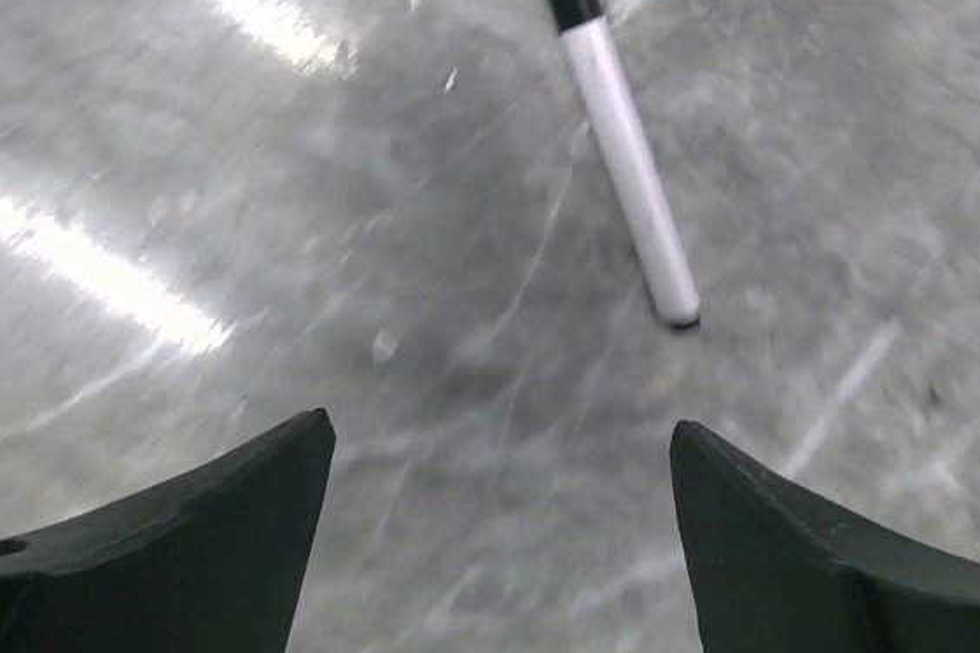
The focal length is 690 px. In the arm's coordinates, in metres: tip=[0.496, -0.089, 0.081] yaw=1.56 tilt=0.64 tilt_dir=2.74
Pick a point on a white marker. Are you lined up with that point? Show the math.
White marker: pixel (583, 23)
Going straight down, the gripper lands at: (456, 354)
Offset right in the image ~ 0.033 m
Offset up in the image ~ 0.090 m
Image right, in the arm's axes = (cos(yaw), sin(yaw)) = (cos(1.56), sin(1.56)) = (0.011, 1.000)
Image up, in the arm's axes = (-sin(yaw), cos(yaw)) = (-1.000, 0.011)
Move = offset right * image right + offset up * image up = 0.033 * (0.011, 1.000) + 0.090 * (-1.000, 0.011) = (-0.090, 0.034) m
Goal = tip + move = (0.496, -0.089) + (-0.090, 0.034) = (0.406, -0.055) m
Length of the move = sqrt((-0.090)**2 + 0.034**2) = 0.096 m
Lined up (within 0.02 m)? 0.096 >= 0.02, so no
